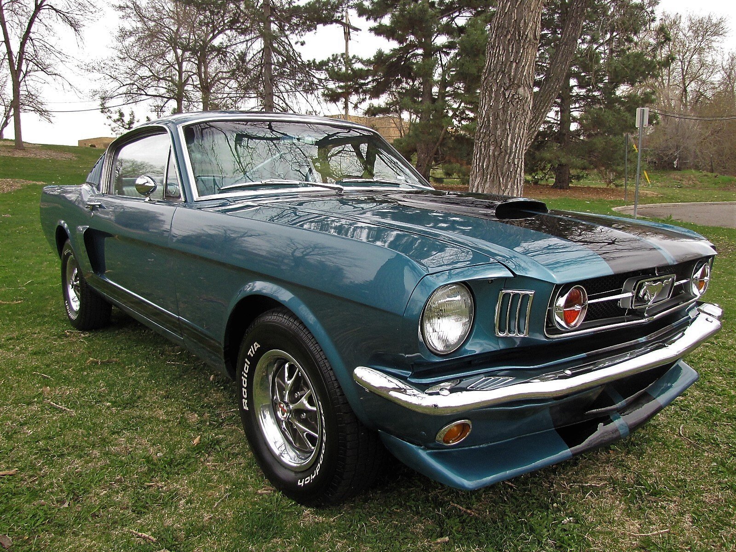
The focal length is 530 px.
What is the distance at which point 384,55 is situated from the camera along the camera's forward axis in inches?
748

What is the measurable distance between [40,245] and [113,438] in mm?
6945

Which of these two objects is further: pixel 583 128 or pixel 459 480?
pixel 583 128

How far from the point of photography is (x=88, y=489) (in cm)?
223

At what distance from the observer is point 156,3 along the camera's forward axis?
17.0m

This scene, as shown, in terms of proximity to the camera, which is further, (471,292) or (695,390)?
(695,390)

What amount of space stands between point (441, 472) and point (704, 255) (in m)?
1.57

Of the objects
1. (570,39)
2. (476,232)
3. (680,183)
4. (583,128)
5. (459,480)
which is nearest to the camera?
(459,480)

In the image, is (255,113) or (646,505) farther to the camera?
(255,113)

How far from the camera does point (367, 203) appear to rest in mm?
2635

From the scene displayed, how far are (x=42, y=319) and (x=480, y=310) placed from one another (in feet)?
14.2

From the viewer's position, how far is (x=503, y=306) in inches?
67.4

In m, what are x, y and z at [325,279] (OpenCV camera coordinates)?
(-0.15, 0.01, 1.84)

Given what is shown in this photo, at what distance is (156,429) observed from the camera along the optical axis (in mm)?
2746

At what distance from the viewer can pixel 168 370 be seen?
3518 millimetres

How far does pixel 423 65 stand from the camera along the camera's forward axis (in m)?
17.3

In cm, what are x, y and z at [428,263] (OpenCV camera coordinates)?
(19, -4, 164)

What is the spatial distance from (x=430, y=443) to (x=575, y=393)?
1.74 ft

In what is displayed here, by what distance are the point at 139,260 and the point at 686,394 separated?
3348 mm

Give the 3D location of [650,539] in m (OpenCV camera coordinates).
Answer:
(1.03, 0.96, 1.92)

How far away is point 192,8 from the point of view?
603 inches

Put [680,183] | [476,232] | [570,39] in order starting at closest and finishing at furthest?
[476,232] < [570,39] < [680,183]

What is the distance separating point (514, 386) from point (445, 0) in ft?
63.0
